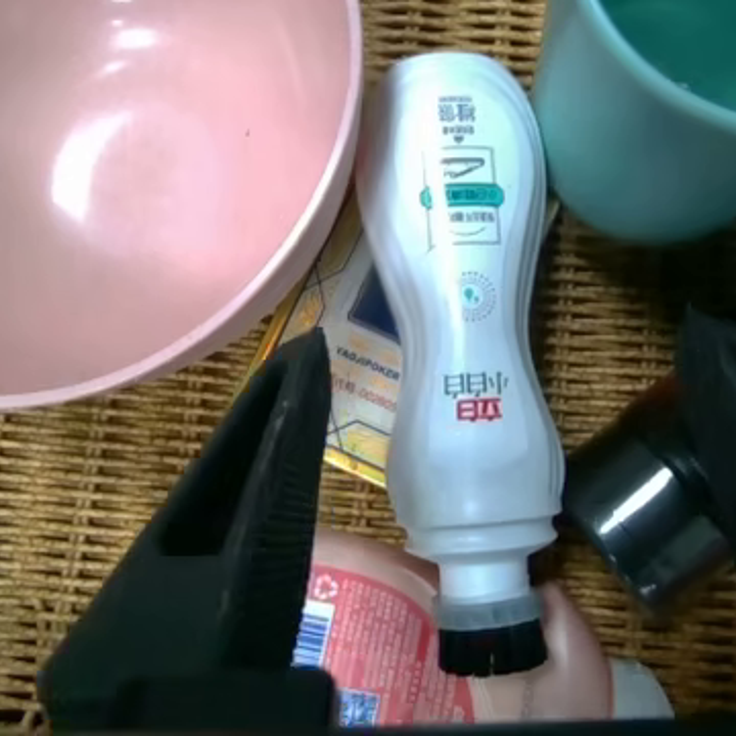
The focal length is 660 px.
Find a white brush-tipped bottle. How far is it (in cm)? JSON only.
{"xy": [458, 307], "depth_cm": 15.2}
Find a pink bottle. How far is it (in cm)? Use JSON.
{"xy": [403, 645], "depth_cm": 16.8}
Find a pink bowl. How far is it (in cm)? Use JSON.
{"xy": [54, 185], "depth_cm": 18.3}
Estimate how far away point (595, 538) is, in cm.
15.4
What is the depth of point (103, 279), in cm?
17.7
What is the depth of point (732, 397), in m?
0.098
